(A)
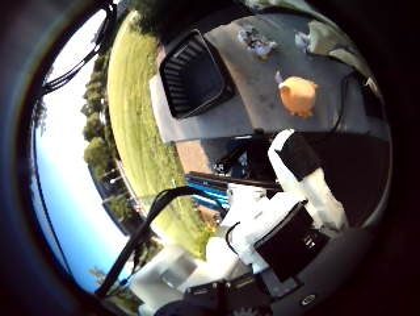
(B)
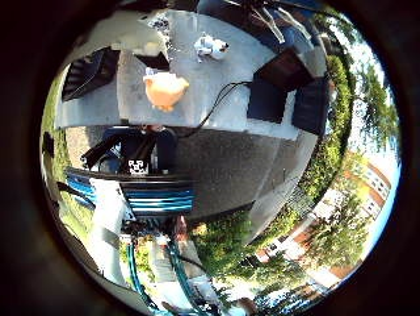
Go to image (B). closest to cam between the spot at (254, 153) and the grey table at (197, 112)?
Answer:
grey table at (197, 112)
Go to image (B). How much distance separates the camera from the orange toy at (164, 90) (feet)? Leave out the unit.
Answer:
0.8
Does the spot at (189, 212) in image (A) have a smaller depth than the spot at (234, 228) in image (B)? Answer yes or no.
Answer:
No
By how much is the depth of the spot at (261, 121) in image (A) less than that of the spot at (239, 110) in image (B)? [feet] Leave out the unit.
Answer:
0.4
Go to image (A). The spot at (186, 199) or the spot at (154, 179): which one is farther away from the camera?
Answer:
spot at (154, 179)
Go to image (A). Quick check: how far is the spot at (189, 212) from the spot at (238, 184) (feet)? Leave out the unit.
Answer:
8.2
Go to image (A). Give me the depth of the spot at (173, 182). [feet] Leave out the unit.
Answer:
7.1
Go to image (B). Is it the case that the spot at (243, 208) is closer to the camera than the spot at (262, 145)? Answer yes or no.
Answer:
No
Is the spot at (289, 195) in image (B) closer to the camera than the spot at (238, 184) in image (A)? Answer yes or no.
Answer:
No
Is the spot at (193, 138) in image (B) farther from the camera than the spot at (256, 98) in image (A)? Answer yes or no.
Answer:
Yes
